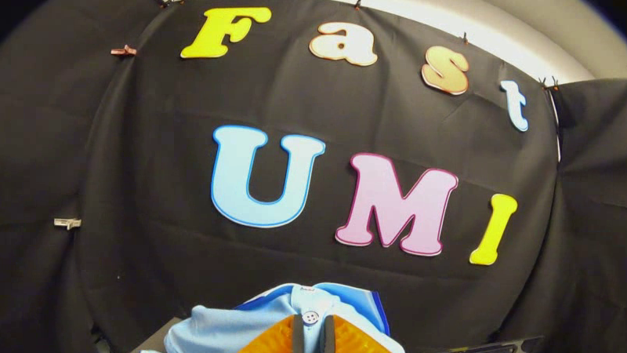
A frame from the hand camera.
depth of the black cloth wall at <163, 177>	28 in
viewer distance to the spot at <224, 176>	29 in
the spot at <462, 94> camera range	31 in
